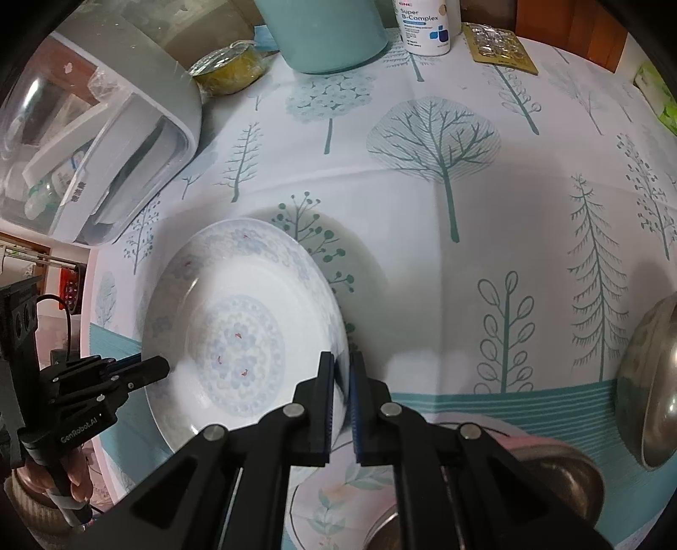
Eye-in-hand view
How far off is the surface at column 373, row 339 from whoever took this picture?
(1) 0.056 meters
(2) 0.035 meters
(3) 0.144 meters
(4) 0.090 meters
(3)
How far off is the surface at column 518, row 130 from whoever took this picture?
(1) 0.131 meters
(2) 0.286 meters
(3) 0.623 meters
(1)
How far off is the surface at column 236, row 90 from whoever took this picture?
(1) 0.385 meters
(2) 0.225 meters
(2)
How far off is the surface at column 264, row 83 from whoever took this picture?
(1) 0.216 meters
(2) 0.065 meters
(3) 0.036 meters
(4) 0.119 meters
(1)
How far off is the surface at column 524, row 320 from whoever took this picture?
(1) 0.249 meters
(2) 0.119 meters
(2)
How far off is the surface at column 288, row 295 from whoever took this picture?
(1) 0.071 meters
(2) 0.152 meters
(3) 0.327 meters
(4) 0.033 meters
(2)
